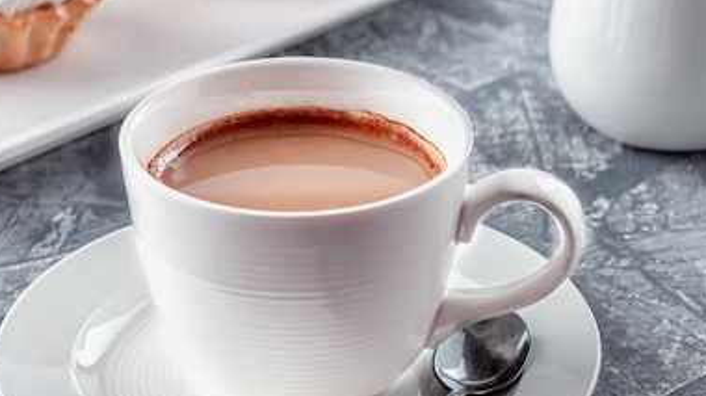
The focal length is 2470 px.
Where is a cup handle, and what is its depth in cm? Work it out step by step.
Position in the image: (532, 281)
Endpoints: (433, 344), (558, 179)
Apparent span = sqrt((558 - 433)**2 + (344 - 179)**2) = 207 px
Physical span ~ 4.8 cm
Distance = focal length * physical span / apparent span = 2470 * 4.8 / 207 = 57.3 cm
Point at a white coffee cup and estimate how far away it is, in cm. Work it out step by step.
Position in the image: (320, 263)
Endpoints: (142, 255), (584, 233)
Apparent span = sqrt((584 - 142)**2 + (255 - 233)**2) = 443 px
Physical span ~ 10.2 cm
Distance = focal length * physical span / apparent span = 2470 * 10.2 / 443 = 56.9 cm
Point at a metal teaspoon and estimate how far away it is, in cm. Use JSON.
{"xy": [461, 380], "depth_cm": 58.9}
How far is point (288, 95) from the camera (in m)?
0.614
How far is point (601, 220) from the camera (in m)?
0.703
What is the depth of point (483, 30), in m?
0.823
